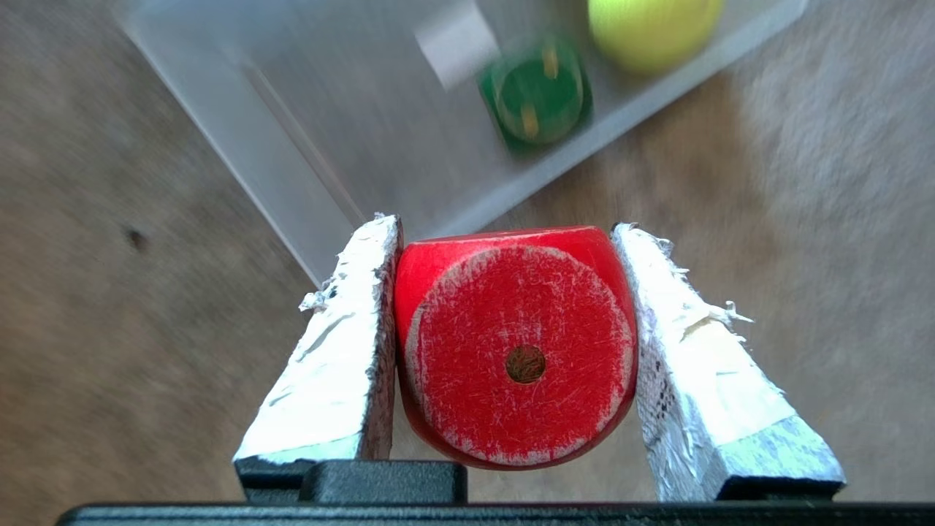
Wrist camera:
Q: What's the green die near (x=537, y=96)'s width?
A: 53 mm
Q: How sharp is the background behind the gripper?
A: Blurry, with motion streaks
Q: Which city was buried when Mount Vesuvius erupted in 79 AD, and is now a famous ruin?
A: Pompeii was buried by the eruption of Mount Vesuvius.
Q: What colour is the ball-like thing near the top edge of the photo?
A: It is a bright yellow-green.
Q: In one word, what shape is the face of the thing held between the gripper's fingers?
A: Round
